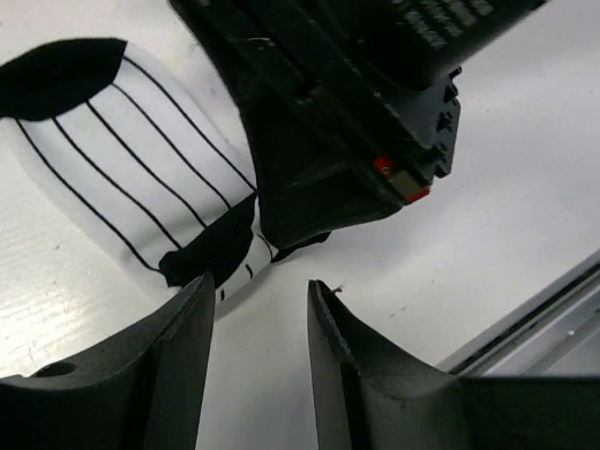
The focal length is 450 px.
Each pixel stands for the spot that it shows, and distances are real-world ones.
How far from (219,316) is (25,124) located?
0.433ft

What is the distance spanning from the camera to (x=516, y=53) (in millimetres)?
329

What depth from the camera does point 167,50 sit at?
246mm

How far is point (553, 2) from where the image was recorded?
1.189ft

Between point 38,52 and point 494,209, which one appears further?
point 494,209

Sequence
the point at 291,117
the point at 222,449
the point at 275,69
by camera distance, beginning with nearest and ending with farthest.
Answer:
1. the point at 275,69
2. the point at 291,117
3. the point at 222,449

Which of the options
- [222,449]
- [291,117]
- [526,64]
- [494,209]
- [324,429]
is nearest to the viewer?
[324,429]

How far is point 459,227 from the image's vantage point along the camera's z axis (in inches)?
10.47

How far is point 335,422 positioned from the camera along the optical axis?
77mm

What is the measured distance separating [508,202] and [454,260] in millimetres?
59

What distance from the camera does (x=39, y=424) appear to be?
1.82 inches

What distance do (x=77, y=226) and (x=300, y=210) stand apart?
10.4 centimetres

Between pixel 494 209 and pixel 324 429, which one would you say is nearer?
pixel 324 429

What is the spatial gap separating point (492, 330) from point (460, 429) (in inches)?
9.40

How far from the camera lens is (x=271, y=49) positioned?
0.129m

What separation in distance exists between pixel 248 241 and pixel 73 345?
0.292ft

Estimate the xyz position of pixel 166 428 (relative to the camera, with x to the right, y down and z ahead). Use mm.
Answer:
(-26, 40, 86)

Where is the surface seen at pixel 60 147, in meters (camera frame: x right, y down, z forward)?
(-0.116, -0.038, 0.213)

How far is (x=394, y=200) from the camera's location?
0.493 ft

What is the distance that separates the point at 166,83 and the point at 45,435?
0.221 m

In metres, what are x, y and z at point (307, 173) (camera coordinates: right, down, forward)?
(0.003, -0.019, 0.172)

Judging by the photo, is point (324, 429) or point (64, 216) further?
point (64, 216)

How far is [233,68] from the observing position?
0.472 feet
